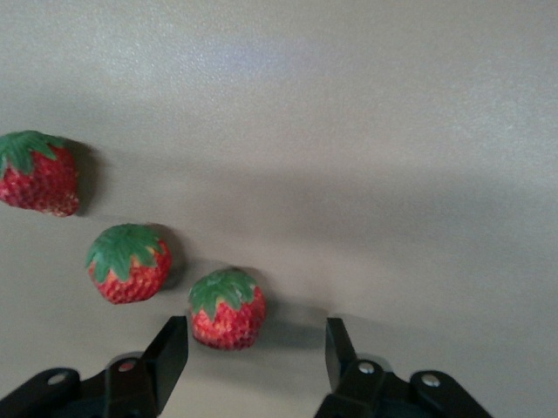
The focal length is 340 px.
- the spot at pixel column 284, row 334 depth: 16.1 centimeters
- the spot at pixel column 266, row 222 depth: 14.7 centimeters
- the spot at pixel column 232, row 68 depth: 13.3 centimeters
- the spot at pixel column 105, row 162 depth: 14.5 centimeters
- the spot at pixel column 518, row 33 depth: 12.4 centimeters
